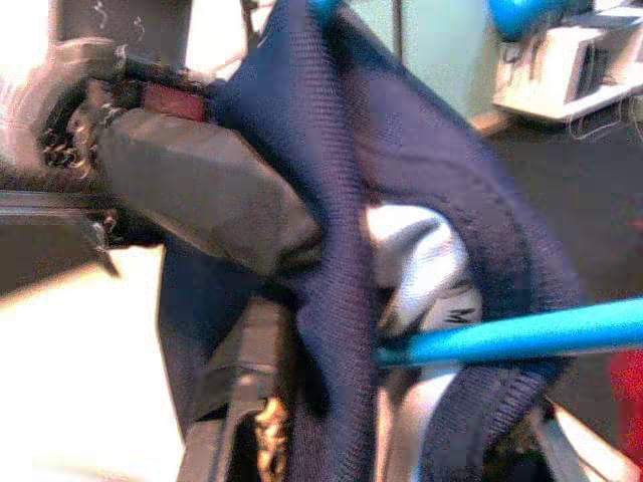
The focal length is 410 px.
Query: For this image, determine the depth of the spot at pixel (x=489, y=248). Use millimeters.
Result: About 70 mm.
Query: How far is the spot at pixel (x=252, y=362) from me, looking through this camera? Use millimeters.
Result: About 68 mm.
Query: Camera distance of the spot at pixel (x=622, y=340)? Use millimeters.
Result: About 56 mm.
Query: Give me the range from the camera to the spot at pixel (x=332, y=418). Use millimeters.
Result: About 75 mm.
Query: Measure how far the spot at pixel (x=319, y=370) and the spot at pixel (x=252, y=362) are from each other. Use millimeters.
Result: About 12 mm.
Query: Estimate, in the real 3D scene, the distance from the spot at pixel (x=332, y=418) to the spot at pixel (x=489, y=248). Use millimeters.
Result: About 42 mm.
